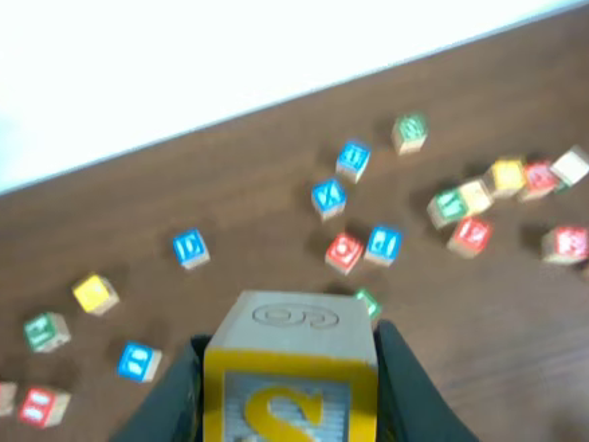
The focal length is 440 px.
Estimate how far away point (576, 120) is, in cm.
54.8
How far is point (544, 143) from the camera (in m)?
0.539
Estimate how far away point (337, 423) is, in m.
0.076
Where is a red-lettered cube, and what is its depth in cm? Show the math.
Location: (470, 239)
Endpoints: (461, 255), (478, 221)
Apparent size = sqrt((478 - 461)^2 + (255 - 221)^2) = 38 px
Physical size: about 4.2 cm
Depth = focal length * physical size / apparent size = 440 * 4.2 / 38 = 48.6 cm
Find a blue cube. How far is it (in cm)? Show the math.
Location: (189, 246)
Endpoints: (183, 232), (198, 265)
Apparent size = sqrt((198 - 183)^2 + (265 - 232)^2) = 36 px
Physical size: about 4.2 cm
Depth = focal length * physical size / apparent size = 440 * 4.2 / 36 = 51.3 cm
